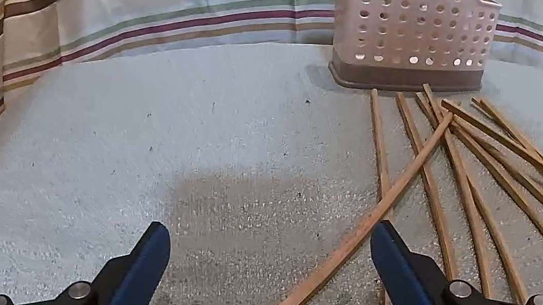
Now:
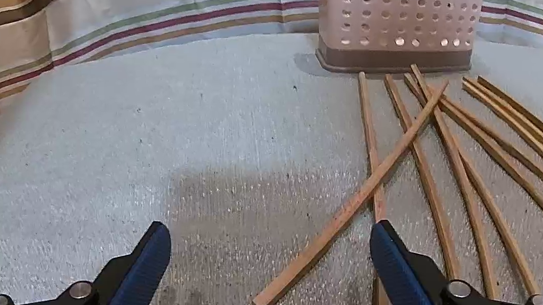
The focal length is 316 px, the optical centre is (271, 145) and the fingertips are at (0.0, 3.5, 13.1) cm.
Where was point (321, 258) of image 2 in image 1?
[330, 280]
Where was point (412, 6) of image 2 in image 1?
[428, 25]
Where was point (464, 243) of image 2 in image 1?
[467, 270]
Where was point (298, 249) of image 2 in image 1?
[308, 269]
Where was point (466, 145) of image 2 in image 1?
[474, 170]
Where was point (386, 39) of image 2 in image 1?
[400, 57]
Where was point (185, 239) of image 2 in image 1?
[196, 254]
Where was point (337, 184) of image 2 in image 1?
[347, 205]
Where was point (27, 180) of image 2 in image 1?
[35, 182]
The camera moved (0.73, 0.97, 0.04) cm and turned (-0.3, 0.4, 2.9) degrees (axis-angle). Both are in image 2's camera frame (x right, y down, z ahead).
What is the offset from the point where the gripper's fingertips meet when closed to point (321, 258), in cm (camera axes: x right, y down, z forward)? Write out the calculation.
Match in image 1: (330, 280)
Lens distortion: too large to triangulate
Depth by eye ≈ 14.6 cm
Right of the camera ≈ 2.4 cm
Down from the camera ≈ 5.5 cm
Offset = (right, down, depth) - fingertips = (2.4, 5.5, 14.6) - (0.0, 3.5, 13.1) = (2.4, 2.0, 1.5) cm
Between the fingers? no
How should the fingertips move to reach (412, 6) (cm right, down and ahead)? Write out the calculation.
Match in image 1: (428, 25)
Lens distortion: too large to triangulate
Depth by eye ≈ 26.0 cm
Right of the camera ≈ 13.5 cm
Down from the camera ≈ -13.4 cm
Offset = (right, down, depth) - fingertips = (13.5, -13.4, 26.0) - (0.0, 3.5, 13.1) = (13.5, -16.9, 12.9) cm
Between the fingers? no
